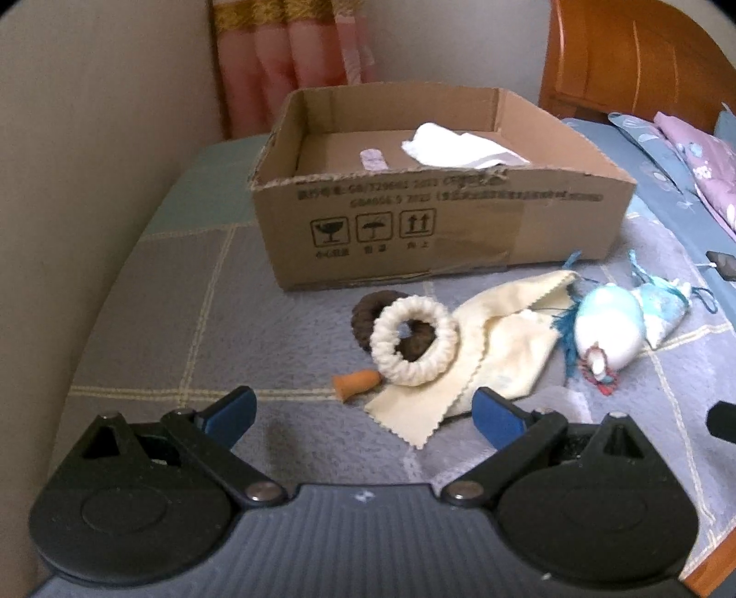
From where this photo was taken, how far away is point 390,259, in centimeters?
~20.5 centimeters

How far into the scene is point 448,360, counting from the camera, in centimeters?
~16.3 centimeters

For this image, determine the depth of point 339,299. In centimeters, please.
~21.3 centimeters

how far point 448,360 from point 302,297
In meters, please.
~0.101 meters

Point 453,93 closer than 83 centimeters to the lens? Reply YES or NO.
YES

